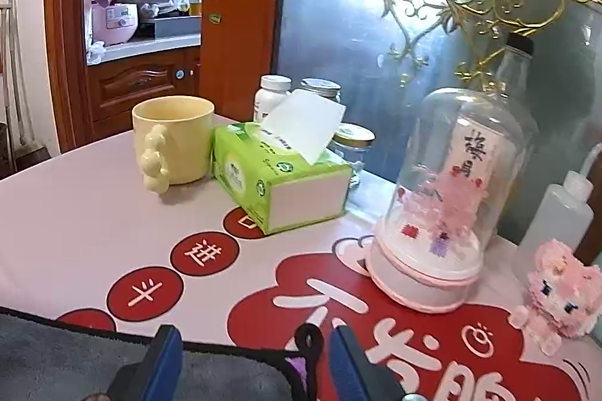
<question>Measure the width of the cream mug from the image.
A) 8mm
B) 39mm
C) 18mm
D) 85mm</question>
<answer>D)</answer>
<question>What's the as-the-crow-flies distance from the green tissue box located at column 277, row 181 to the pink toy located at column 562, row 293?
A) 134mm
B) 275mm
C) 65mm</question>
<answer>B)</answer>
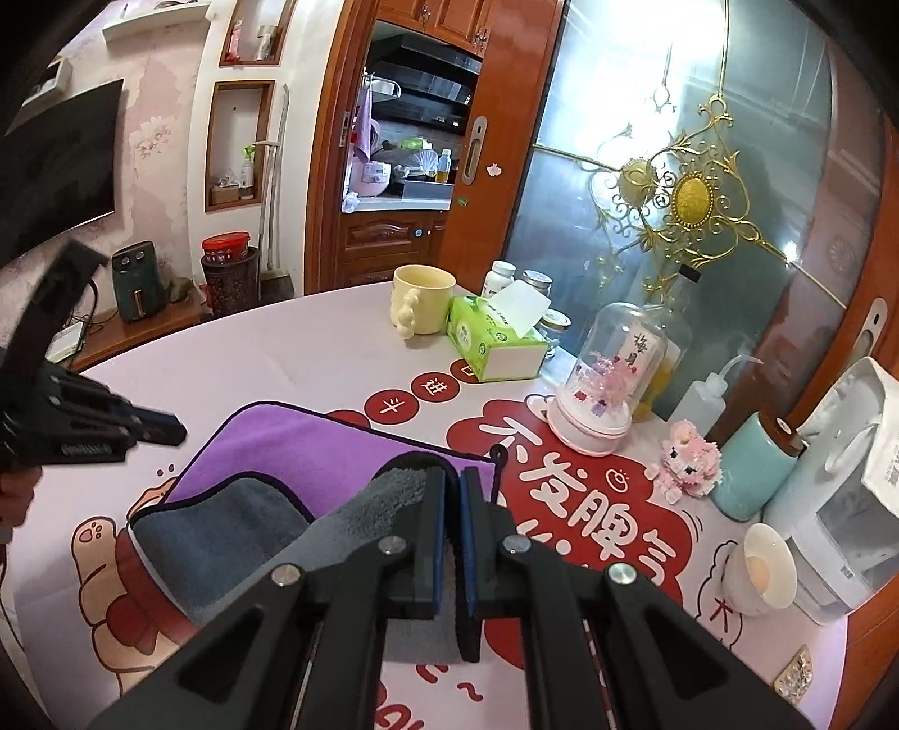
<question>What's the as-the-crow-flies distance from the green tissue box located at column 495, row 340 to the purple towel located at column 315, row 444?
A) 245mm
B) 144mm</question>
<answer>A)</answer>
